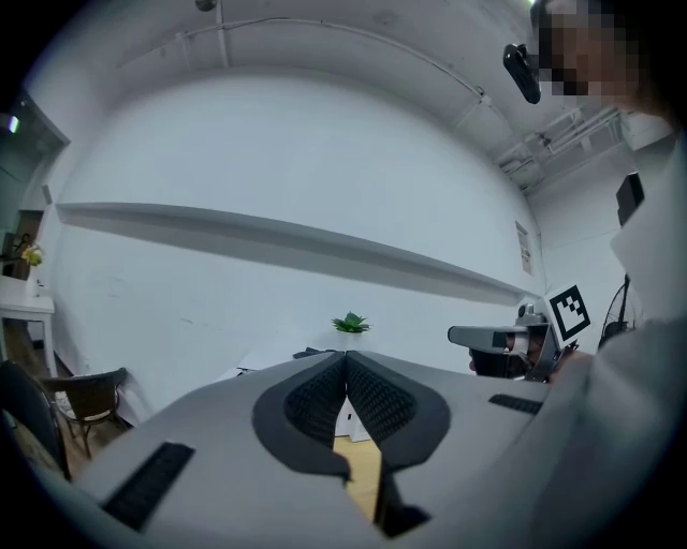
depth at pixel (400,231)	721 millimetres
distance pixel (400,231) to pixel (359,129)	696 millimetres
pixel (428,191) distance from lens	827 millimetres
